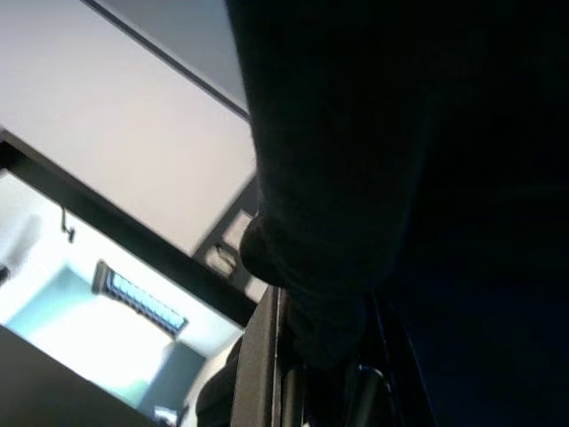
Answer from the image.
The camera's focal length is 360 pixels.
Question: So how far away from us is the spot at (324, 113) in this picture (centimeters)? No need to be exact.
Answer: 6 cm

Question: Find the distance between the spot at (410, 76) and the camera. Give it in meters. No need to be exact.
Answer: 0.06 m

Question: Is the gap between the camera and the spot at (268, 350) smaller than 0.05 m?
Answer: no

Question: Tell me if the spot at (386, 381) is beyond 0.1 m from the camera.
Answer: no

